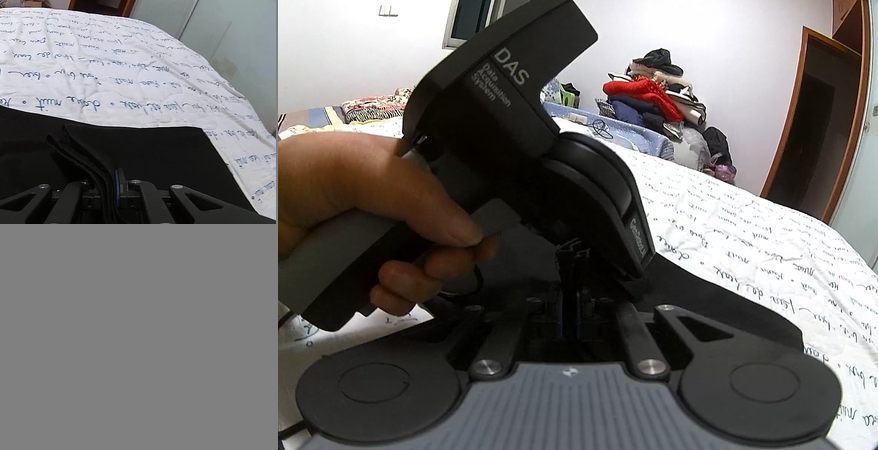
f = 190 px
**Question:** What distance separates pixel (219, 41) from the camera? A rough figure will do.
**Answer:** 35 inches

**Question:** Report the depth value at pixel (30, 119). A rough figure will do.
**Answer:** 7 inches

**Question:** Which one is deeper in the image, pixel (30, 198) or pixel (155, 168)?
**Answer:** pixel (155, 168)

**Question:** Which of these two is further from the camera: pixel (6, 98), pixel (213, 20)?
**Answer:** pixel (213, 20)

**Question:** Find the depth of pixel (38, 129). A rough figure will do.
**Answer:** 7 inches

**Question:** Measure the straight-line distance from pixel (6, 98) to pixel (213, 20). A rough figure will do.
**Answer:** 40 inches

